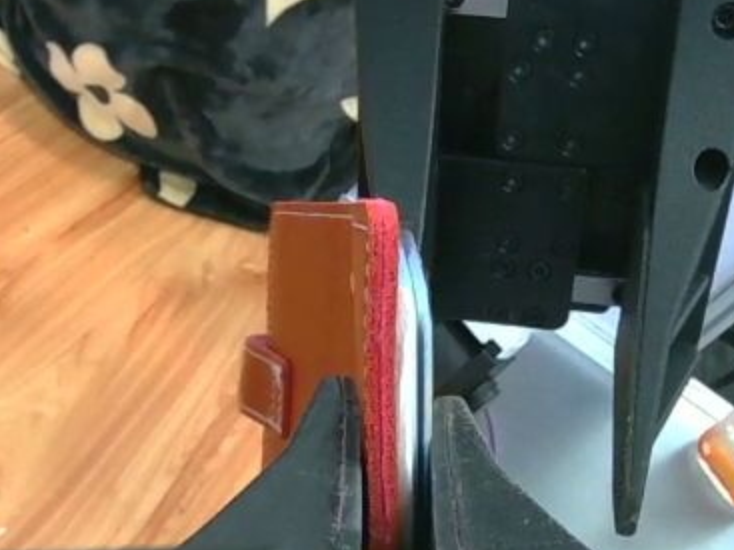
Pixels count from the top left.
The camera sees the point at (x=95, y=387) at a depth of 628 mm.
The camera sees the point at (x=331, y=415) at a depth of 124 mm.
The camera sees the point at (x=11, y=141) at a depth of 743 mm.
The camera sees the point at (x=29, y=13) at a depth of 738 mm.
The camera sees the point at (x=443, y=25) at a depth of 199 mm.
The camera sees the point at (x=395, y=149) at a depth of 199 mm.
